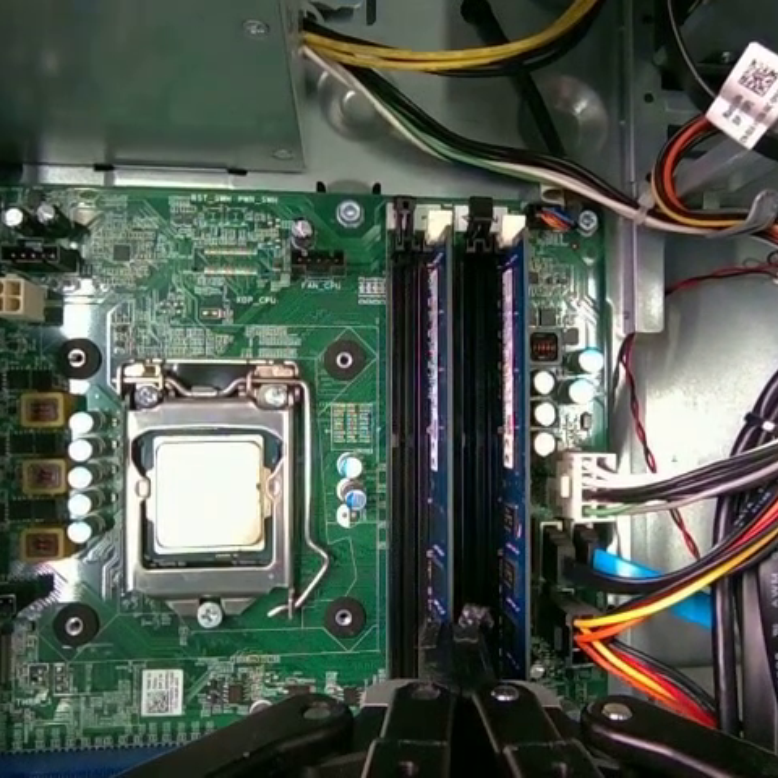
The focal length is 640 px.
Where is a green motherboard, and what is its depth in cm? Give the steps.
Location: (67, 316)
Opposite edges: (140, 190), (140, 744)
Size in the image = 744 - 190 = 554 px
True size ≈ 15.8 cm
Distance = focal length · true size / size in the image = 640 · 15.8 / 554 = 18.3 cm
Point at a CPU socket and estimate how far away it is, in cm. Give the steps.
Location: (214, 433)
Opposite edges: (212, 361), (220, 603)
Size in the image = √((220 - 212)² + (603 - 361)²) = 242 px
True size ≈ 6.8 cm
Distance = focal length · true size / size in the image = 640 · 6.8 / 242 = 18.0 cm
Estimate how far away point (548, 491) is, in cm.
19.3
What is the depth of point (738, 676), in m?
0.151
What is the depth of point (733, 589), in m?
0.155
